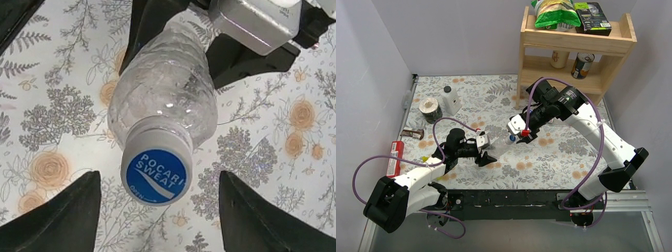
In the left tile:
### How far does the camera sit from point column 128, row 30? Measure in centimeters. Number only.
43.1

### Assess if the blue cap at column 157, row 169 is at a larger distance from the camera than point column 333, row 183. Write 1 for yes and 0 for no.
0

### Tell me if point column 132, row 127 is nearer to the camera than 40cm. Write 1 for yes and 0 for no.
1

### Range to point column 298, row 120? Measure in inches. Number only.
20.1

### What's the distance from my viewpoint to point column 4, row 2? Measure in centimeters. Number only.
39.0

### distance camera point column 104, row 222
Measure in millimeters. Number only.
426

